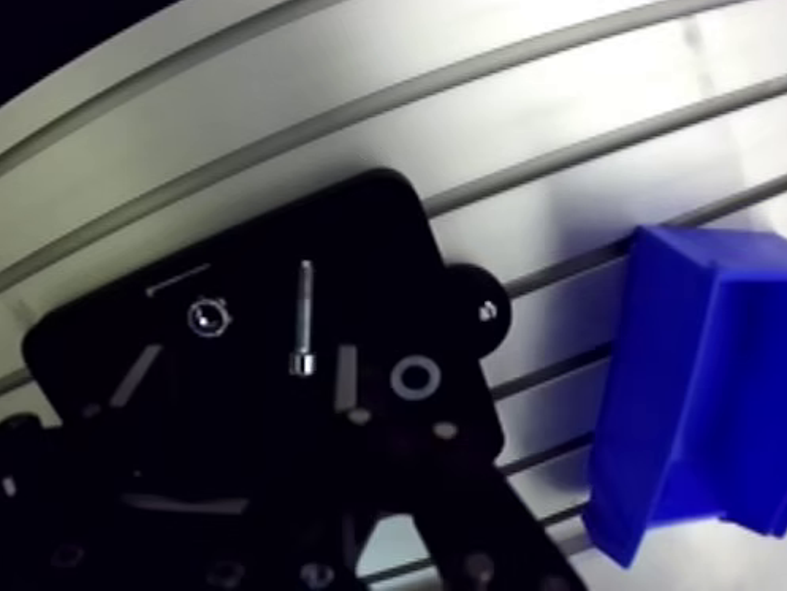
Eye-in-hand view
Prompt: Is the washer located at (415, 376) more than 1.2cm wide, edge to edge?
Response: Yes

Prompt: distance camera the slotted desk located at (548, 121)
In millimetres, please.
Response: 241mm

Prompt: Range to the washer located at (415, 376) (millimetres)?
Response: 277mm

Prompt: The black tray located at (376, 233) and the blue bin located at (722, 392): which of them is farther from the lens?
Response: The blue bin

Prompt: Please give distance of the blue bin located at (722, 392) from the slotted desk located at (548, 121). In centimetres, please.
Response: 19cm

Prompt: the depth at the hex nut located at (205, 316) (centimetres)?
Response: 26cm

